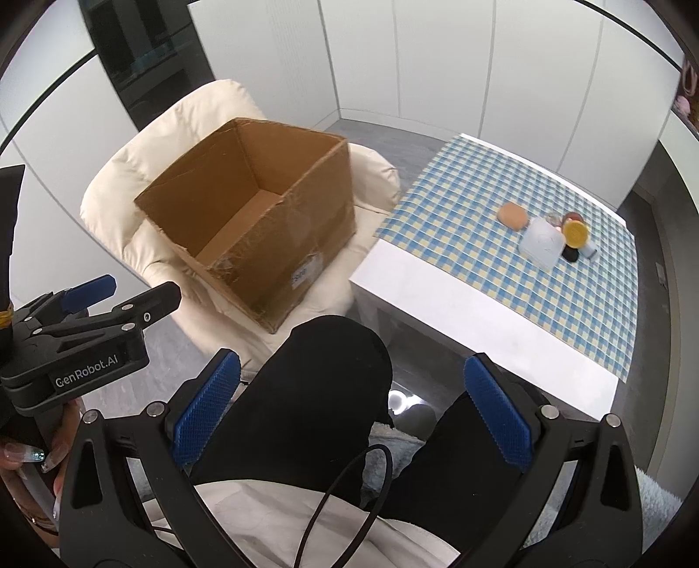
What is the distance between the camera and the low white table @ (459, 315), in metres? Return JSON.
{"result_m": 0.392}
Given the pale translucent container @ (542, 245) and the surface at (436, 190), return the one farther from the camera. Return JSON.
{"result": "surface at (436, 190)"}
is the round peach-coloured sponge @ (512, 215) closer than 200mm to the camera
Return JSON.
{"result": false}
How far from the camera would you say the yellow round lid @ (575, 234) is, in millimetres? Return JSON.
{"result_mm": 379}
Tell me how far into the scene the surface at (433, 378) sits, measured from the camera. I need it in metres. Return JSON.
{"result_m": 0.770}
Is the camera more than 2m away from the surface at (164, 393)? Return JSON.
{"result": false}
